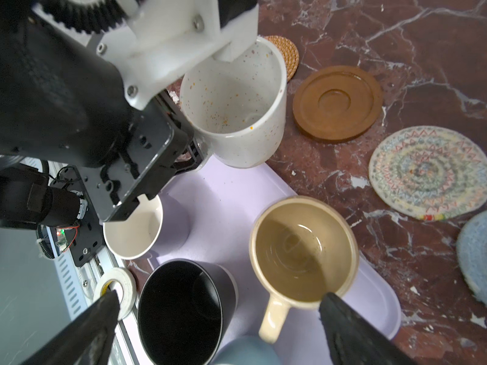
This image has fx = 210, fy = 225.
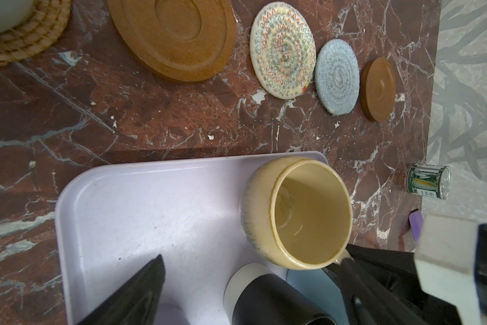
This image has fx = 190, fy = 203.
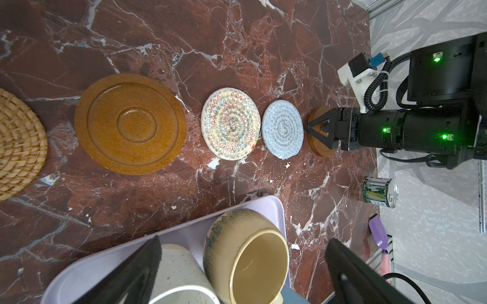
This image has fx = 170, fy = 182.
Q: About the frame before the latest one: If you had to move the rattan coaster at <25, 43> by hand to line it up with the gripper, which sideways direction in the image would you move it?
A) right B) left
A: A)
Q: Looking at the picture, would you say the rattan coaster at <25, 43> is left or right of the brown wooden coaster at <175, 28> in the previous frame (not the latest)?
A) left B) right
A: A)
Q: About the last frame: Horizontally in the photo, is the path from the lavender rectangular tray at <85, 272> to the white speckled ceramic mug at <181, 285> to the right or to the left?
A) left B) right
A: B)
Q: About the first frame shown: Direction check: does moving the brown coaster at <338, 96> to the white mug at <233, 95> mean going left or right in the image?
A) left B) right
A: A)
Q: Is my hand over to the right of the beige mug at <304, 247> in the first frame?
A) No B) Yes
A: A)
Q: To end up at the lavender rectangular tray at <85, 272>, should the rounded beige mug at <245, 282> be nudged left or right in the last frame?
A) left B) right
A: A)
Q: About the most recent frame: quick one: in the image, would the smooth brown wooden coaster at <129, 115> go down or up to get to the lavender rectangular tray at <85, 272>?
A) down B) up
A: A)
